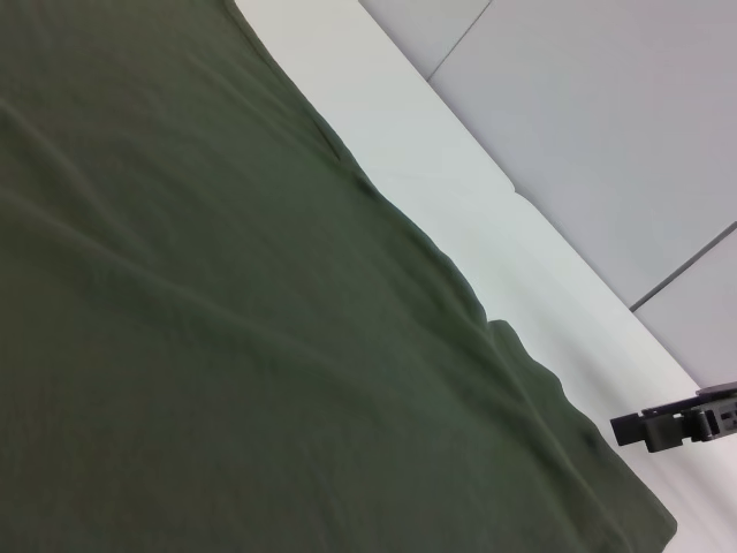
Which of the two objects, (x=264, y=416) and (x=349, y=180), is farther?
(x=349, y=180)

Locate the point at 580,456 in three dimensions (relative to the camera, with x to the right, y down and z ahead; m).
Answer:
(0.139, 0.111, 0.445)

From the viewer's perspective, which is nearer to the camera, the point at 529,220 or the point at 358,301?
the point at 358,301

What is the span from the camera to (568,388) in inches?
20.45

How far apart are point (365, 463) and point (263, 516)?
6.7cm

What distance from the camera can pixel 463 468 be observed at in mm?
363

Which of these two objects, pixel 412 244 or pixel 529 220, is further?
pixel 529 220

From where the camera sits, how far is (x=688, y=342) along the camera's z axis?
0.729 metres

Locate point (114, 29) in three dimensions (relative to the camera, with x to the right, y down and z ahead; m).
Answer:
(-0.160, -0.164, 0.460)

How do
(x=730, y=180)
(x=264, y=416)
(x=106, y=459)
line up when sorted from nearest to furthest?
(x=106, y=459)
(x=264, y=416)
(x=730, y=180)

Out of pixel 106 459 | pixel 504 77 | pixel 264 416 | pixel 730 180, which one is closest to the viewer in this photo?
pixel 106 459

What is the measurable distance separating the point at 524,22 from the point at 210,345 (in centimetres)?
65.3

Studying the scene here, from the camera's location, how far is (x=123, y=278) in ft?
1.008

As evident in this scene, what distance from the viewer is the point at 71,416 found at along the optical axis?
245 millimetres

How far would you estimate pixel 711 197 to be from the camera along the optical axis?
709 mm

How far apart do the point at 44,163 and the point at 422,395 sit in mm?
222

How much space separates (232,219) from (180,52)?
0.175 meters

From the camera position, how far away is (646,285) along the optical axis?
750mm

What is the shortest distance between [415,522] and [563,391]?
235 millimetres

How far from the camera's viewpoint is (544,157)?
80.9 centimetres

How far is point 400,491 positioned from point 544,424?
5.42 inches

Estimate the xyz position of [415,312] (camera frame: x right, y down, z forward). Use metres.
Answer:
(0.034, 0.020, 0.443)

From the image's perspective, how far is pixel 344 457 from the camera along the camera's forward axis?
1.030ft
